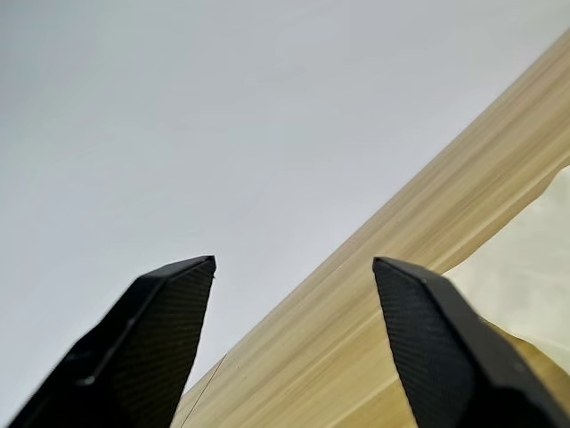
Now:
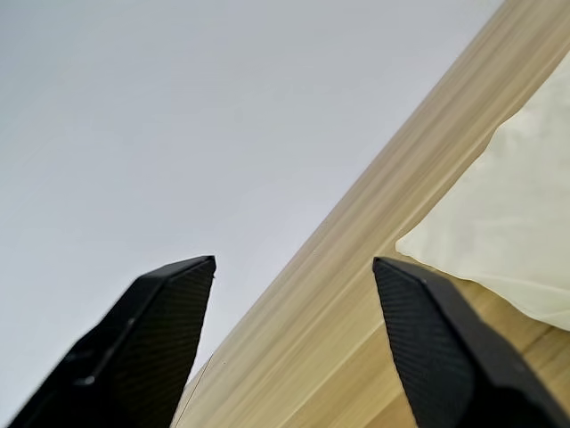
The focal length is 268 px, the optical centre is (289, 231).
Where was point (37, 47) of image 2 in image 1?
[95, 43]
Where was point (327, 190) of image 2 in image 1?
[359, 206]
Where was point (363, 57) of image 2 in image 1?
[412, 76]
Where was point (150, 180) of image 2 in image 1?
[187, 180]
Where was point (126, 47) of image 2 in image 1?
[178, 51]
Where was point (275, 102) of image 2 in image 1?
[316, 115]
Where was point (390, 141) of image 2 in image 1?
[431, 163]
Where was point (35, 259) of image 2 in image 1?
[71, 243]
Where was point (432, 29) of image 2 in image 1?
[488, 53]
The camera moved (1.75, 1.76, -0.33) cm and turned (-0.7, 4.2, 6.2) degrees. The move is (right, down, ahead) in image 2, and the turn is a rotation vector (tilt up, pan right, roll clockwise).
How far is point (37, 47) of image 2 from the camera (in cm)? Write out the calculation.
Same point in image 1: (95, 43)
Lens distortion: too large to triangulate
Depth by eye ≈ 54.3 cm
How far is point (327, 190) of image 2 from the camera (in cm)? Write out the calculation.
Same point in image 1: (359, 206)
Lens distortion: small
Corrected for the turn = (359, 206) rotated by (0.7, -4.2, -6.2) degrees = (335, 197)
Shift in x = 335 - 327 = 8 px, too small to triangulate
Depth by eye ≈ 61.1 cm
